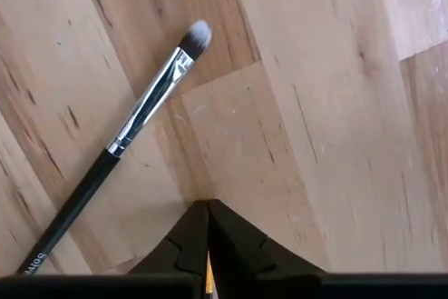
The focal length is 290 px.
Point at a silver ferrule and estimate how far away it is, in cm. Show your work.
Location: (180, 63)
Edges: (111, 154), (186, 53)
Span in the image = sqrt((186 - 111)^2 + (154 - 53)^2) = 126 px
Real span: about 4.0 cm
Depth = focal length * real span / span in the image = 290 * 4.0 / 126 = 9.2 cm
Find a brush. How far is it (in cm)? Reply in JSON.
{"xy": [193, 44], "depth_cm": 8.9}
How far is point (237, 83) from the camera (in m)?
0.09
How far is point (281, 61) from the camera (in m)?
0.09
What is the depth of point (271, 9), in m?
0.09
